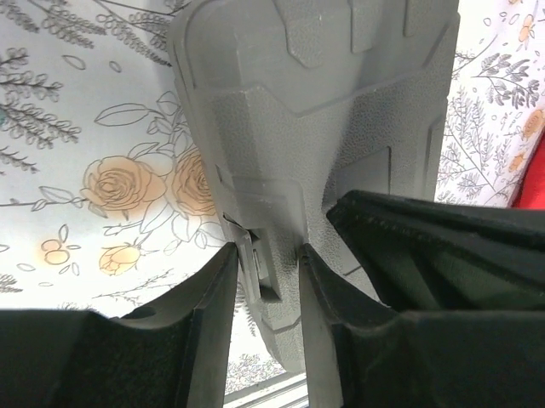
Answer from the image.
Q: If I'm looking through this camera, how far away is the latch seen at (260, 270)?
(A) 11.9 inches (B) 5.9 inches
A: B
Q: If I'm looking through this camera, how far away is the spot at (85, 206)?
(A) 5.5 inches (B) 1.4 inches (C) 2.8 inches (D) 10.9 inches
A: A
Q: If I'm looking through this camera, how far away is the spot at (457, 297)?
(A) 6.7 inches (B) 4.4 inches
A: B
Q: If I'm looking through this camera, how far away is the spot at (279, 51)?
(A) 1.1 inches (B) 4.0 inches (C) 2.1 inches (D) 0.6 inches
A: B
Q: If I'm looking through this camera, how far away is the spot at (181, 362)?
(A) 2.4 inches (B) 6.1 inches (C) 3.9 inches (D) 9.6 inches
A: A
